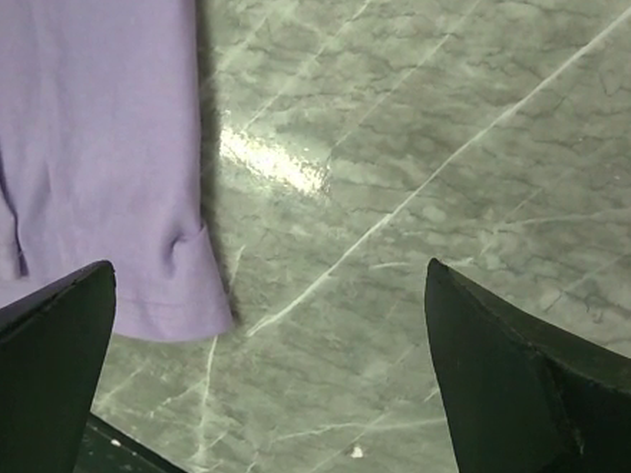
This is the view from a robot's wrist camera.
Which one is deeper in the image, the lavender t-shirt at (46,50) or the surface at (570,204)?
The lavender t-shirt at (46,50) lies farther out.
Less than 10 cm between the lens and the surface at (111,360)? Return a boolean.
False
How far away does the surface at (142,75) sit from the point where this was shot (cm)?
I'd say 26.6 cm.
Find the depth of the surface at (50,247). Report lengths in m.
0.313 m or so.
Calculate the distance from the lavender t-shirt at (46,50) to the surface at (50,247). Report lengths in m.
0.108 m or so.
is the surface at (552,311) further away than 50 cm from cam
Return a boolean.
False
